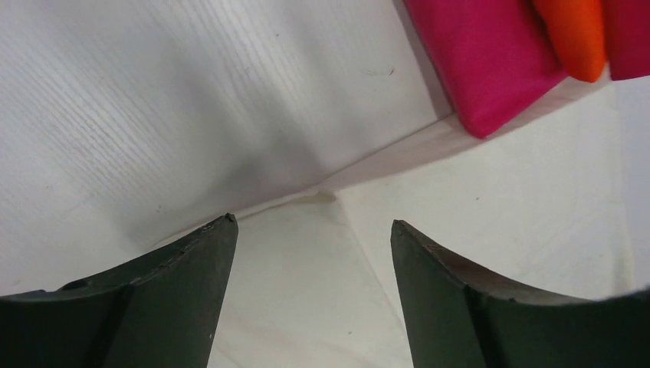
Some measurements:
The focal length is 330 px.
Q1. Compute the depth of the spot at pixel (x=324, y=265) in camera coordinates. Answer in inches. Use a full sentence.
A1. From the lens, the spot at pixel (x=324, y=265) is about 9.6 in away.

Q2. How far into the scene is the spot at pixel (x=503, y=271), counting from the camera? Answer in inches. Use a full sentence.
A2. By my estimate, the spot at pixel (x=503, y=271) is 12.3 in from the camera.

Q3. what depth is the spot at pixel (x=159, y=239) at
Answer in inches. Use a full sentence.
A3. The spot at pixel (x=159, y=239) sits 7.8 in from the camera.

Q4. Say whether the spot at pixel (x=57, y=100) is located less than 4 in from the camera that shot this.
A4. no

Q5. How big is the depth gap between the spot at pixel (x=286, y=210) and the spot at pixel (x=31, y=71)? Answer in inches. Use a full sentence.
A5. Compared with the spot at pixel (x=31, y=71), the spot at pixel (x=286, y=210) is farther from the lens by 2.6 in.

Q6. Estimate the distance from the camera to the spot at pixel (x=248, y=67). Answer in inches. Use a full sentence.
A6. The camera sees the spot at pixel (x=248, y=67) at a depth of 7.1 in.

Q7. Quick check: how far is the spot at pixel (x=31, y=71) from the spot at pixel (x=57, y=100)? Answer in inches. Reply in plain English.
A7. Straight-line distance, the spot at pixel (x=31, y=71) to the spot at pixel (x=57, y=100): 0.6 in.

